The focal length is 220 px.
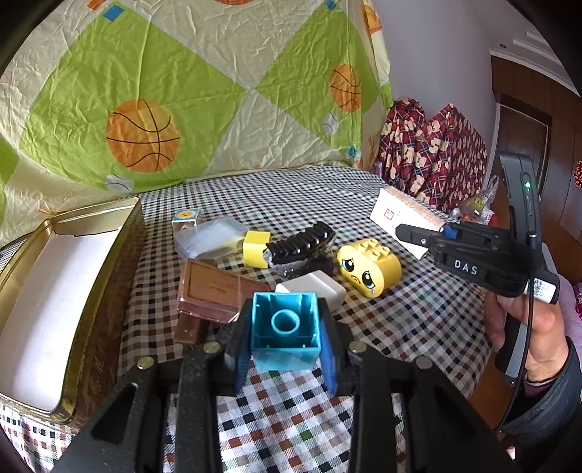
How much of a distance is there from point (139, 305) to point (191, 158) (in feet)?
1.159

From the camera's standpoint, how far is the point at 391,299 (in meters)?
0.195

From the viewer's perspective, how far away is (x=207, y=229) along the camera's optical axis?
24.6cm

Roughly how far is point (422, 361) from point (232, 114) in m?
0.508

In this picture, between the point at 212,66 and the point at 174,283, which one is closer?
the point at 174,283

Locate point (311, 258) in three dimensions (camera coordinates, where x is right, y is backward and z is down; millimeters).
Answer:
(25, -204, 9)

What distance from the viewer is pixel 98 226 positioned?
247mm

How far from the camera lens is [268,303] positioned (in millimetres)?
111

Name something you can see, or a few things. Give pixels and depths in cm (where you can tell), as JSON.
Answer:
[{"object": "teal toy brick", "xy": [286, 329], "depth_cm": 10.7}, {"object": "open gold tin", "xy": [69, 291]}, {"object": "yellow face brick", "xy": [367, 265], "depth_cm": 19.0}, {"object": "brown flat case", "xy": [213, 287], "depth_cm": 14.6}, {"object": "clear box", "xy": [209, 237]}, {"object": "black comb", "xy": [301, 241], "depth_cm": 20.0}]

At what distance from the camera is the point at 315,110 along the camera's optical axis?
508 mm

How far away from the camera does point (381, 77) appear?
21.55 inches

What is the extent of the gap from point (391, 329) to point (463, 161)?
1216 mm

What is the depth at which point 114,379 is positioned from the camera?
0.101m

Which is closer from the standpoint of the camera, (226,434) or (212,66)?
(226,434)

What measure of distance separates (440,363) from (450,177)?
99.7cm

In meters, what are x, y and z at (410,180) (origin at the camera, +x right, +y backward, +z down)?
(0.497, -0.743, -0.267)

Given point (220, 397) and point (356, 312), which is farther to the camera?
point (356, 312)

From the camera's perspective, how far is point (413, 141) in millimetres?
678
